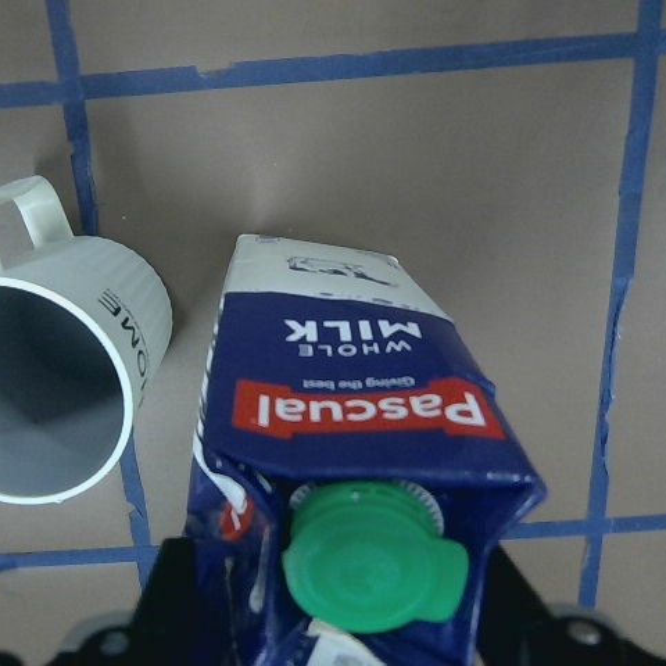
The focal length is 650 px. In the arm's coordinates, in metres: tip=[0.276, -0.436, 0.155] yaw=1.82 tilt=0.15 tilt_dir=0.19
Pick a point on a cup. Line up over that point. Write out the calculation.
Cup: pixel (24, 364)
Spot straight below the gripper: (326, 565)
Offset right in the image: about -0.130 m
Offset up in the image: about 0.009 m
Image right, in the arm's axes = (cos(yaw), sin(yaw)) = (cos(1.82), sin(1.82)) = (-0.247, 0.969)
Image up, in the arm's axes = (-sin(yaw), cos(yaw)) = (-0.969, -0.247)
Move = offset right * image right + offset up * image up = -0.130 * (-0.247, 0.969) + 0.009 * (-0.969, -0.247) = (0.023, -0.128) m
Goal = tip + move = (0.276, -0.436) + (0.023, -0.128) = (0.299, -0.564) m
Length of the move = sqrt(0.023^2 + (-0.128)^2) = 0.130 m
Already lined up (within 0.02 m)? 0.130 >= 0.02, so no
